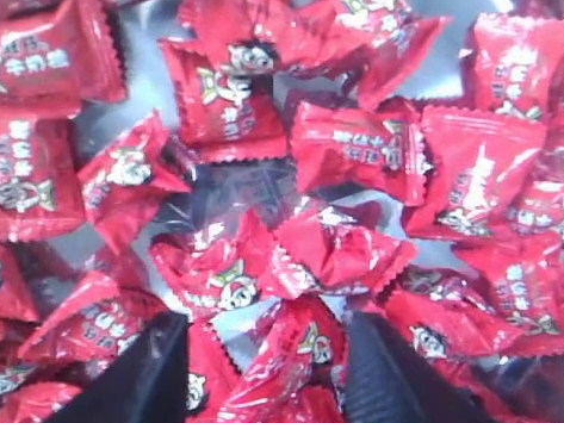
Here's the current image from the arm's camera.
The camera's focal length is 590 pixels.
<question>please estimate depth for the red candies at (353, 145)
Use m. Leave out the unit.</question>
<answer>0.149</answer>
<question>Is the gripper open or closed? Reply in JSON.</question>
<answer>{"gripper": "open"}</answer>
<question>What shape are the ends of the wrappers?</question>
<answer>The wrapper ends are flat with zigzag, serrated edges.</answer>
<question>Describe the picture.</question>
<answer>Many shiny red wrapped candies with cartoon faces and white lettering lie in a loose pile below two dark, blurry gripper fingers.</answer>
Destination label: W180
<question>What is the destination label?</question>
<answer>W180</answer>
